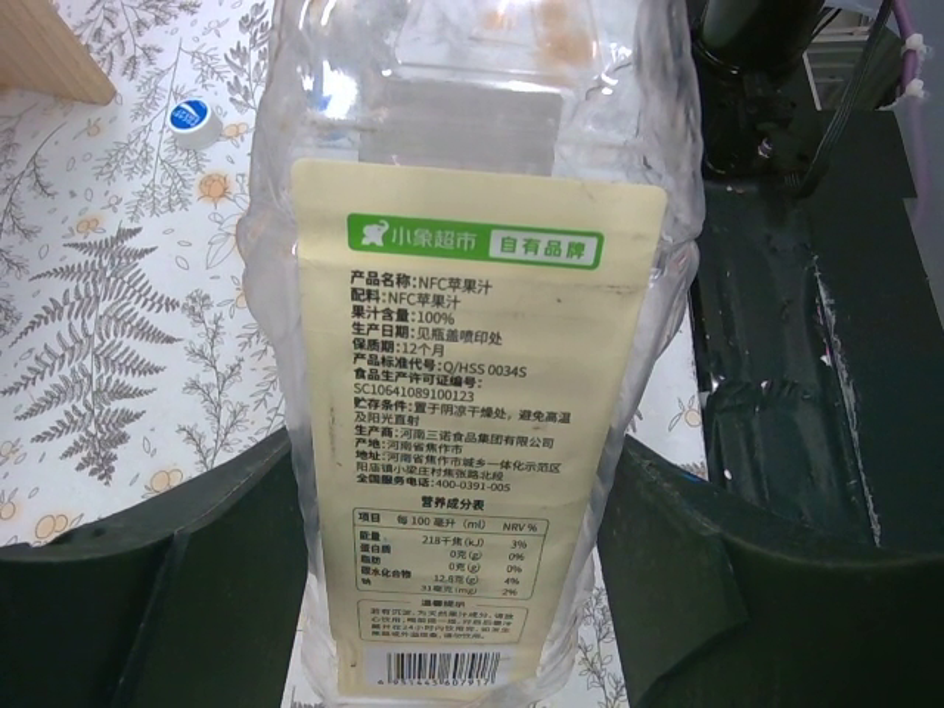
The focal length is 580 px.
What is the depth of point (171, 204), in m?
0.356
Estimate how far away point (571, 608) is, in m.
0.127
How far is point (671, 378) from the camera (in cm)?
29.1
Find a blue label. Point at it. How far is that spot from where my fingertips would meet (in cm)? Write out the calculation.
Where the fingertips would meet: at (455, 429), depth ≈ 14.9 cm
Blue label: at (188, 114), depth ≈ 36.3 cm
Ahead = object depth - fingertip depth = 36.3 - 14.9 = 21.4 cm
Right of the fingertips ≈ -17.1 cm
Down from the fingertips ≈ -17.3 cm
Straight-line distance = sqrt(ahead^2 + right^2 + down^2) = sqrt(21.4^2 + (-17.1)^2 + (-17.3)^2) = 32.4 cm
